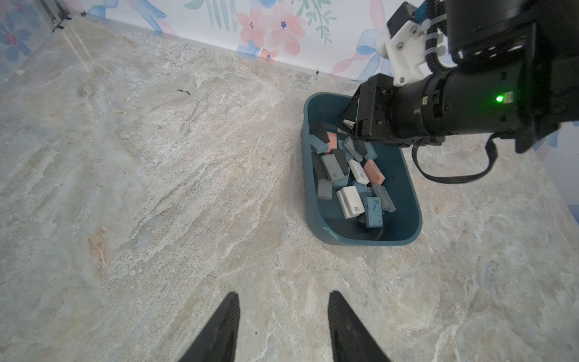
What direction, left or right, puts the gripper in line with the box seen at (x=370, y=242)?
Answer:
right
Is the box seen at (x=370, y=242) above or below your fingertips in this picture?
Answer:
above
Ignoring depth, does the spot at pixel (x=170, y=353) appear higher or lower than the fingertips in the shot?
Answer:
lower
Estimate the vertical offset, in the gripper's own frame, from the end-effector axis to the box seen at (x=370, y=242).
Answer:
8.5 centimetres down
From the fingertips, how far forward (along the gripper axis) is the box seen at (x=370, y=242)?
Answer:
roughly 13.1 centimetres
